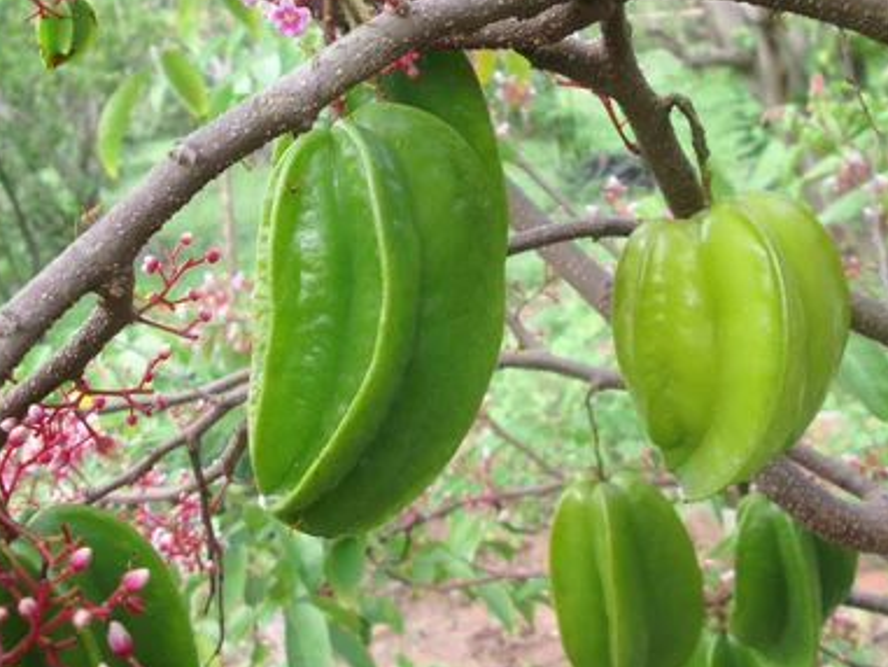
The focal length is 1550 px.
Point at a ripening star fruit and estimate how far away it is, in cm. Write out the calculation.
Location: (378, 302)
Endpoints: (322, 535), (434, 54)
Size in the image = sqrt((434 - 322)^2 + (535 - 54)^2) = 494 px
Real size: about 10.3 cm
Distance = focal length * real size / size in the image = 1550 * 10.3 / 494 = 32.3 cm
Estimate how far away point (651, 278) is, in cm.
38.7
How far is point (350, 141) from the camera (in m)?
0.324
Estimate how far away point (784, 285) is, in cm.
36.8
